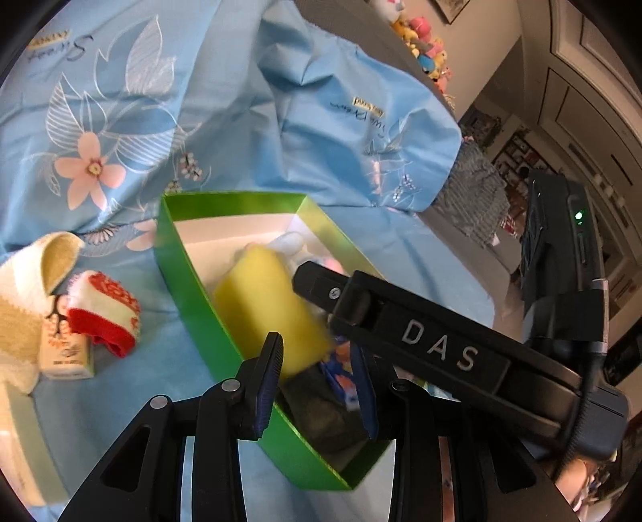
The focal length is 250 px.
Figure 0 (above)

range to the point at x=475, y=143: 1003 mm
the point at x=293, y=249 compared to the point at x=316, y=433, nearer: The point at x=316, y=433
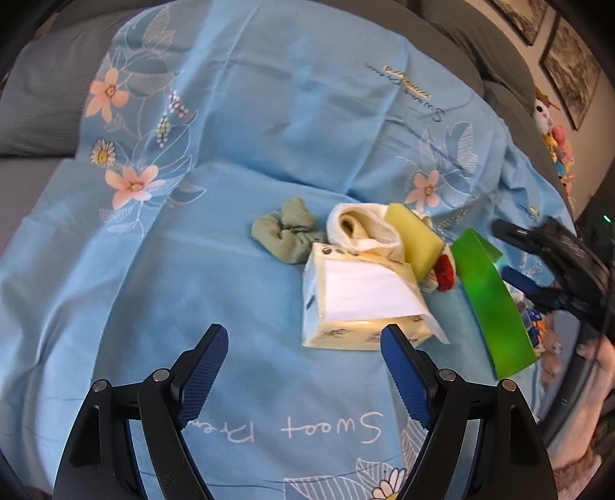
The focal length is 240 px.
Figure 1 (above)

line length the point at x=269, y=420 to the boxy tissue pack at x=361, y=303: 114 mm
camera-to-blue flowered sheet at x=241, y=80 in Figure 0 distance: 208 mm
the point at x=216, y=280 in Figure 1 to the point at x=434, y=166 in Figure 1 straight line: 395 mm
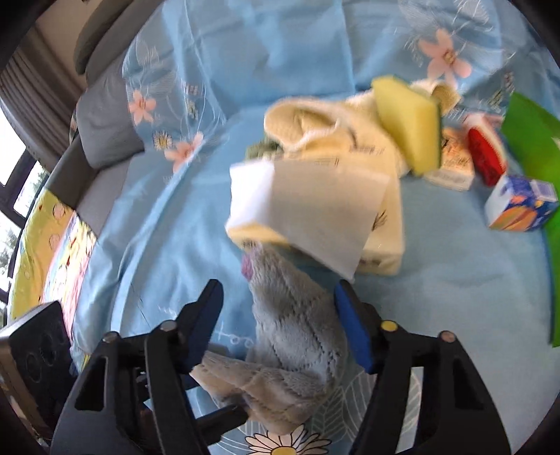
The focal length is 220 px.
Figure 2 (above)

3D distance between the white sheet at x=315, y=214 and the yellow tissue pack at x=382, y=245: 41 mm
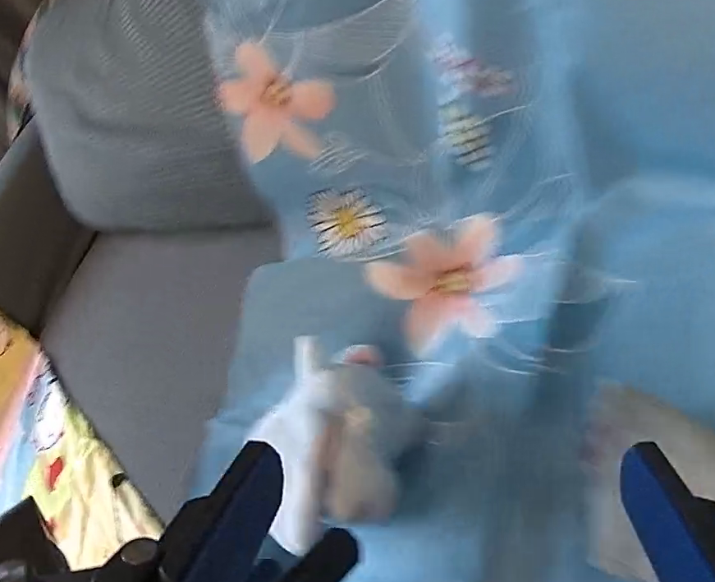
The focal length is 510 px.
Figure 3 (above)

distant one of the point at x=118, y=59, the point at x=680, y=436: The point at x=118, y=59
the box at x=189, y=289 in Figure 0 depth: 166 mm
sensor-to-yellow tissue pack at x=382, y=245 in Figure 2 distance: 107 mm
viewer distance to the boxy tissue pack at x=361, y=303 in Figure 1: 165 mm
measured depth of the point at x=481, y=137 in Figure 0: 3023 mm
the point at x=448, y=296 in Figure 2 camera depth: 114 mm
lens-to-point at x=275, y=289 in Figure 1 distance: 234 mm
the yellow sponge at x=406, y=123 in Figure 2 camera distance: 129 mm
